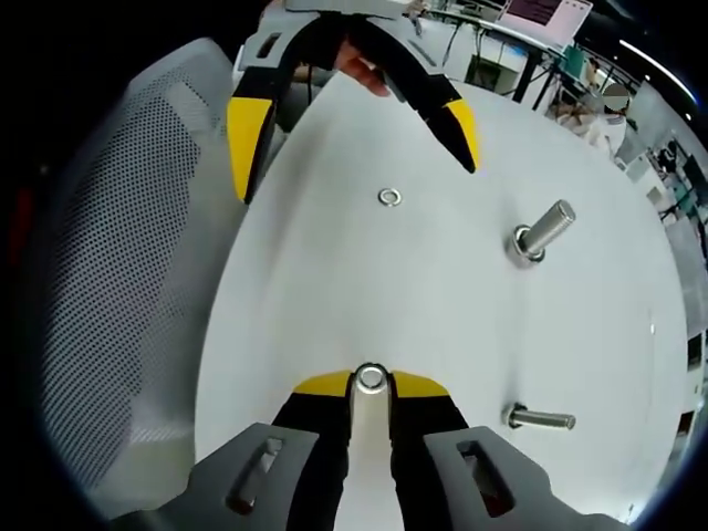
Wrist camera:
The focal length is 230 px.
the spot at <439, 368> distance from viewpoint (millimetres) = 131
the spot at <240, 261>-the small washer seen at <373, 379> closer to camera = small washer seen at <373, 379>
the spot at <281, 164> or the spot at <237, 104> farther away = spot at <281, 164>
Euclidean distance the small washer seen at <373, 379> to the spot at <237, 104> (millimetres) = 160
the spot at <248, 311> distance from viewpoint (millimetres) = 142
